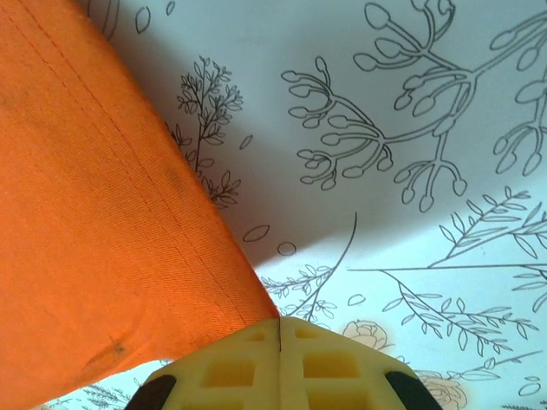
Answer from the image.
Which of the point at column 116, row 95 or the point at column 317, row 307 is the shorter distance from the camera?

point at column 116, row 95

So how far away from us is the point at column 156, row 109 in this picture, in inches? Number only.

3.8

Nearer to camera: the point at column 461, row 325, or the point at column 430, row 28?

point at column 430, row 28

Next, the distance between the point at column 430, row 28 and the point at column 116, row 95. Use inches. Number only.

3.2

